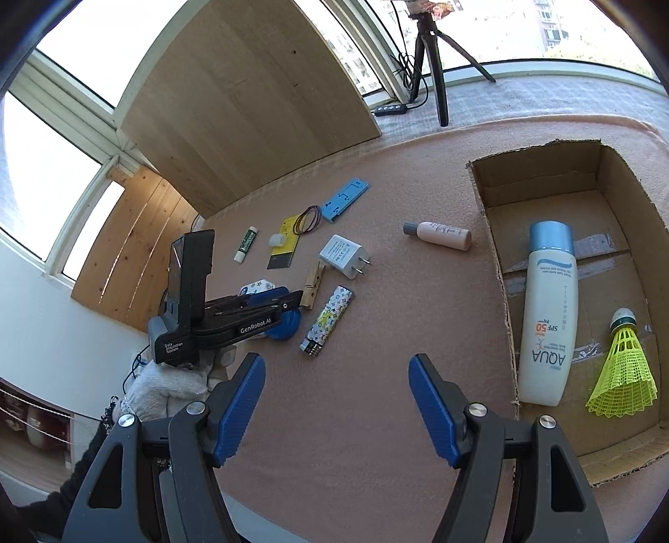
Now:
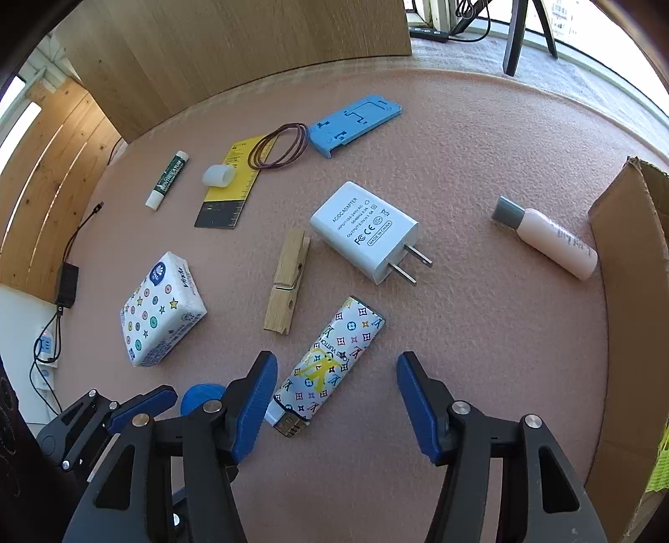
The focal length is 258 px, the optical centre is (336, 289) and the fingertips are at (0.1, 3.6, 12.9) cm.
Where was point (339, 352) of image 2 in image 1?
[332, 309]
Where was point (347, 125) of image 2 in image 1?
[339, 202]
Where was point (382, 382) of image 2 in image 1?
[353, 321]
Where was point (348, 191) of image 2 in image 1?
[333, 238]
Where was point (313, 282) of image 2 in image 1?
[325, 284]
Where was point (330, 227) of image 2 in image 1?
[327, 256]
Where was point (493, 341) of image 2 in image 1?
[407, 294]
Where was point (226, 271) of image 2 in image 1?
[286, 287]
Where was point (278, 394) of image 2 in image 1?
[307, 333]
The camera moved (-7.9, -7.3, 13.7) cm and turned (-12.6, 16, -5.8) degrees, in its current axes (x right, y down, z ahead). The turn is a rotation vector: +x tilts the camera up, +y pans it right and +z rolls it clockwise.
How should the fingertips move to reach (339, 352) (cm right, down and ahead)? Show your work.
In image 1: (332, 309)
Lens distortion: small
Corrected for the turn = (332, 309) rotated by (12.6, -16, 5.8) degrees = (258, 247)
Parallax in y = 247 - 352 = -105 px
Pixels from centre = 247 - 289 = -42 px
Depth = (focal length * move down - pixels from centre * move ahead) / parallax = (258 * (-7.3) - (-42) * 13.7) / (-105) = (-1883.4 - (-575.4)) / (-105) = -1308 / (-105) = 12.5 cm
Right of the camera = (x - centre x) * depth / focal length = (339 - 336) * 12.5 / 258 = 0.1 cm
Down from the camera = (y - centre y) * depth / focal length = (352 - 289) * 12.5 / 258 = 3.1 cm
From the fingertips = (right, down, depth) - fingertips = (0.1, 3.1, 12.5) - (0.1, 3.6, 12.9) = (0.0, -0.5, -0.4) cm
Between the fingers? yes
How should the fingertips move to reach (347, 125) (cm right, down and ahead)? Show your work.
In image 1: (339, 202)
Lens distortion: large, but it mostly cancels out here
Corrected for the turn = (339, 202) rotated by (12.6, -16, 5.8) degrees = (275, 125)
Parallax in x = 275 - 347 = -72 px
Pixels from centre = 275 - 336 = -61 px
Depth = (focal length * move right - pixels from centre * move ahead) / parallax = (258 * (-7.9) - (-61) * 13.7) / (-72) = (-2038.2 - (-835.7)) / (-72) = -1202.5 / (-72) = 16.7 cm
Right of the camera ~ 0.9 cm
Down from the camera ~ -12.5 cm
From the fingertips = (right, down, depth) - fingertips = (0.9, -12.5, 16.7) - (0.1, 3.6, 12.9) = (0.8, -16.1, 3.8) cm
Between the fingers? no
